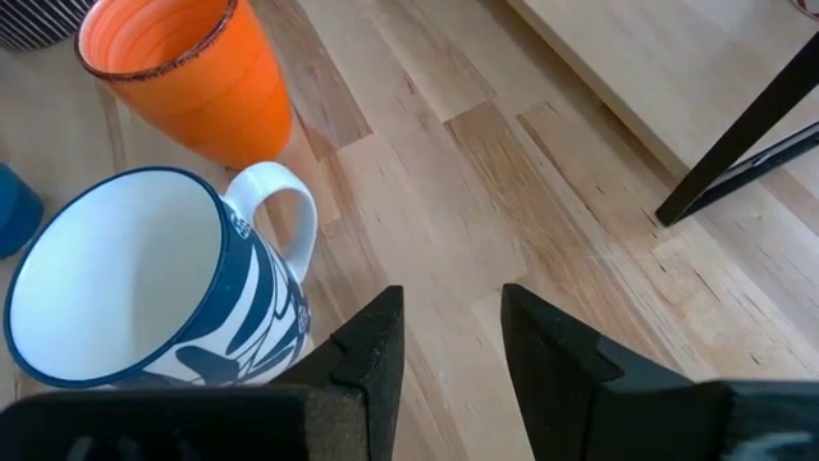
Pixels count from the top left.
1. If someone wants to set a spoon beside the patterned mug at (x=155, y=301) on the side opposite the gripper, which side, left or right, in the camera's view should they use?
left
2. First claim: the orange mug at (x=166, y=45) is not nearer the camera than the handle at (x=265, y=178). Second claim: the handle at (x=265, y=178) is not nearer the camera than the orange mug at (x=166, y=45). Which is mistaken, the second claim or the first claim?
the second claim
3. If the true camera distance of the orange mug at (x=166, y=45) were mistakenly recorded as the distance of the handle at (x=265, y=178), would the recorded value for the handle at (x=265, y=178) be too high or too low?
too high
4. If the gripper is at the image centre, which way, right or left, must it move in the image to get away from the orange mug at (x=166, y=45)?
right
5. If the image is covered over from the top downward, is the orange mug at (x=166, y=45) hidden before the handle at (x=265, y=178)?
yes
